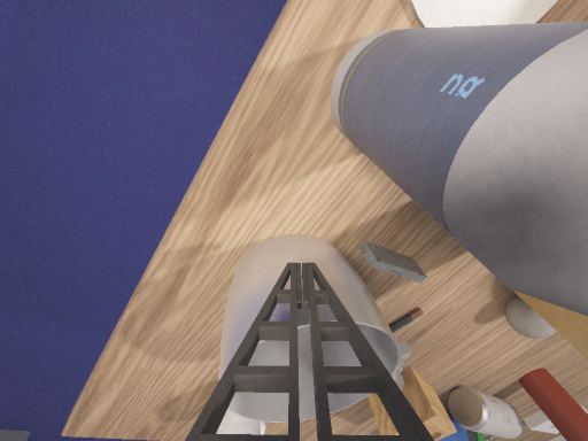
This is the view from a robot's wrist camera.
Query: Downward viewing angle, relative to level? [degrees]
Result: 55 deg
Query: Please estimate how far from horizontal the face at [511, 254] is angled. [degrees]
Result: 64 deg
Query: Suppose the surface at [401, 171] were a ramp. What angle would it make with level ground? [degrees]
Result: 90 deg
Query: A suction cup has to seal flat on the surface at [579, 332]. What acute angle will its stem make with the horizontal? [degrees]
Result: 0 deg
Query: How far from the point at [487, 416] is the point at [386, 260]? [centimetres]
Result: 34 centimeters
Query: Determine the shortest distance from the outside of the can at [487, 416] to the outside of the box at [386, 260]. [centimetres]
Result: 29 centimeters
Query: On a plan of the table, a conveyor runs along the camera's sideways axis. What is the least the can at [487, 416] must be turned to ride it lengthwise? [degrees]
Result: 40 deg
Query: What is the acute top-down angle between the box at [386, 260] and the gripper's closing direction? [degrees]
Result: 27 deg
